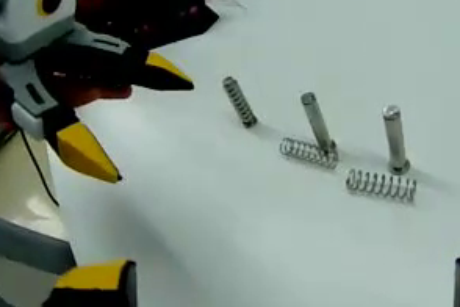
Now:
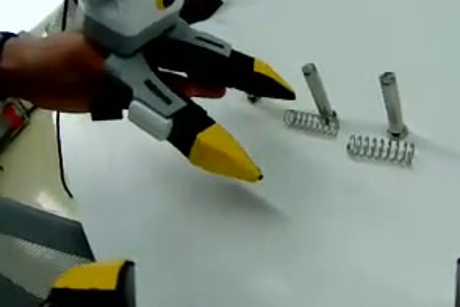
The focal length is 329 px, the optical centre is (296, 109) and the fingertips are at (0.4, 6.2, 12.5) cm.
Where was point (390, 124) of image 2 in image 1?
[392, 158]
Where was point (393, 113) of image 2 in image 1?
[395, 147]
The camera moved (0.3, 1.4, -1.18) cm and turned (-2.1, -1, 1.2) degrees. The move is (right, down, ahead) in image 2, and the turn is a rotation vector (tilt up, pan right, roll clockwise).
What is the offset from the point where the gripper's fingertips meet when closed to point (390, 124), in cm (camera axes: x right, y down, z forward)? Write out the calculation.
In image 1: (392, 158)
Lens distortion: small
With the camera's turn undone = (392, 158) rotated by (2.1, 1, -1.2) degrees = (399, 144)
Disparity in y = 144 - 124 = 20 px
Pixels from centre = 144 - 109 = 35 px
Depth = (focal length × move down - pixels from centre × move ahead) / disparity = (329 × 1.4 - 35 × (-1.18)) / 20 = (460.6 - (-41.3)) / 20 = 501.9 / 20 = 25.1 cm
Right of the camera = (x - centre x) × depth / focal length = (390 - 296) × 25.1 / 329 = 7.2 cm
Down from the camera = (y - centre y) × depth / focal length = (124 - 109) × 25.1 / 329 = 1.1 cm
Offset = (right, down, depth) - fingertips = (7.2, 1.1, 25.1) - (0.4, 6.2, 12.5) = (6.8, -5.1, 12.6) cm
Would the fingertips close on that exact spot? no
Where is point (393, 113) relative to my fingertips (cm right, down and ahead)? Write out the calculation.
In image 1: (395, 147)
Lens distortion: small
With the camera's turn undone = (395, 147) rotated by (2.1, 1, -1.2) degrees = (402, 133)
Disparity in y = 133 - 113 = 20 px
Pixels from centre = 133 - 109 = 24 px
Depth = (focal length × move down - pixels from centre × move ahead) / disparity = (329 × 1.4 - 24 × (-1.18)) / 20 = (460.6 - (-28.32)) / 20 = 488.92 / 20 = 24.4 cm
Right of the camera ≈ 7.4 cm
Down from the camera ≈ 0.3 cm
Offset = (right, down, depth) - fingertips = (7.4, 0.3, 24.4) - (0.4, 6.2, 12.5) = (7.0, -5.9, 11.9) cm
Would the fingertips close on that exact spot? no
